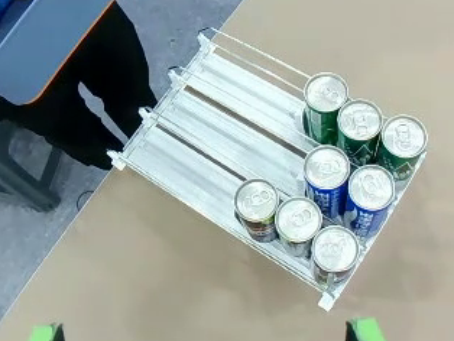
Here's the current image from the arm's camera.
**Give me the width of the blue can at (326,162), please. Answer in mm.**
approximately 44 mm

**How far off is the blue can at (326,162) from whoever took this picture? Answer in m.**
approximately 0.561 m

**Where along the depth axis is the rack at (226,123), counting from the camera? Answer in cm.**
approximately 75.3 cm

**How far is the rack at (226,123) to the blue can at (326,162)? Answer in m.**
approximately 0.225 m

